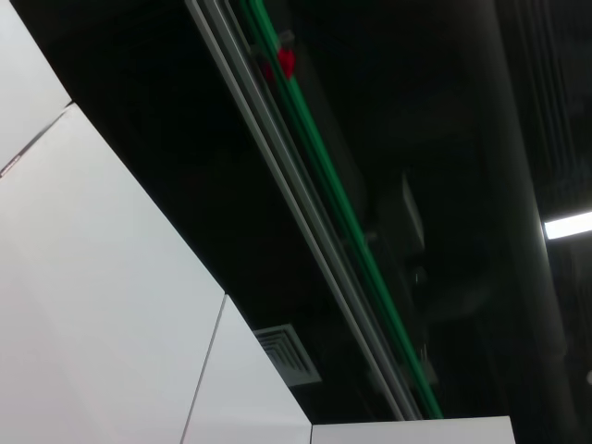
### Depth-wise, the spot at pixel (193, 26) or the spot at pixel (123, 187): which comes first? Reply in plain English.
Closer: the spot at pixel (123, 187)

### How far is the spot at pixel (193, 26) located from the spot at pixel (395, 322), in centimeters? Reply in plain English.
About 139.5 centimetres.

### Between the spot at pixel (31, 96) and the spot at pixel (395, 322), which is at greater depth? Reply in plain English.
The spot at pixel (395, 322) is the more distant one.

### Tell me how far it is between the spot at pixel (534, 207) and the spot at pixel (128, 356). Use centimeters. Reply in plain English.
Roughly 208.7 centimetres in a straight line.

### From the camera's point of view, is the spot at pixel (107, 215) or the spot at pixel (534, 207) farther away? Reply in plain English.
The spot at pixel (534, 207) is further away.

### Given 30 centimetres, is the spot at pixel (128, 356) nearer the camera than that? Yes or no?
no

